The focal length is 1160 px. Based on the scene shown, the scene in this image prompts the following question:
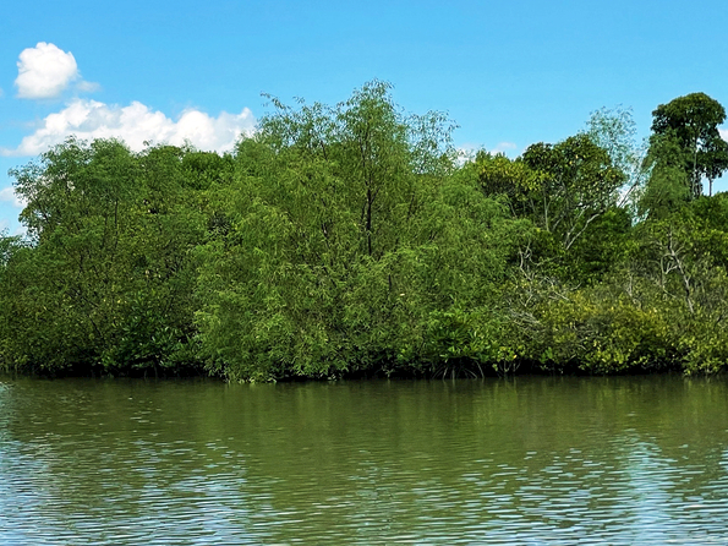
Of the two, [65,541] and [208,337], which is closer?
[65,541]

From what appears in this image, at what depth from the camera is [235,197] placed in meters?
49.5

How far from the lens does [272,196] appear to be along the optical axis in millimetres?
47632

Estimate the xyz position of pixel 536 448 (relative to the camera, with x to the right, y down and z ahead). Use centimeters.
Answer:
(360, 368, 2445)

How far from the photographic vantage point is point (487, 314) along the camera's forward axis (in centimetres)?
4673

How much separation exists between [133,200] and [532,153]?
2711 cm

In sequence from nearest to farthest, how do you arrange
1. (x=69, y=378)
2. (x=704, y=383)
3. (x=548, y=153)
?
(x=704, y=383) → (x=69, y=378) → (x=548, y=153)

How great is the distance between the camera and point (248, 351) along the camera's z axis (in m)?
47.7

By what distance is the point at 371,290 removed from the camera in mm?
45788

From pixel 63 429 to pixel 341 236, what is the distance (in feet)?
58.7

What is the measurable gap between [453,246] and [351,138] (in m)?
6.28

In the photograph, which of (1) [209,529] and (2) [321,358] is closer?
(1) [209,529]

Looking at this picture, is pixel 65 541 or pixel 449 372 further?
pixel 449 372

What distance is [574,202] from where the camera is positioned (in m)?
75.6

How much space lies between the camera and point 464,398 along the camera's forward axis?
38120 mm

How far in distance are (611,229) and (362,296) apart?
17950mm

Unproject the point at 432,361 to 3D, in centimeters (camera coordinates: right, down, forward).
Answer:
(282, 367, 4814)

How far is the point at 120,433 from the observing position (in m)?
30.0

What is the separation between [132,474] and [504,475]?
715cm

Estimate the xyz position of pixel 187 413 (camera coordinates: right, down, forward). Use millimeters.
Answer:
(-5470, 4351, 35665)

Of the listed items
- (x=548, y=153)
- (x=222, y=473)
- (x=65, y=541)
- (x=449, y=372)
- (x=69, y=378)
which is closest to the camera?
(x=65, y=541)

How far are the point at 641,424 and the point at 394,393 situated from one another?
1329 cm

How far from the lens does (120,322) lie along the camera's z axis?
57.6m
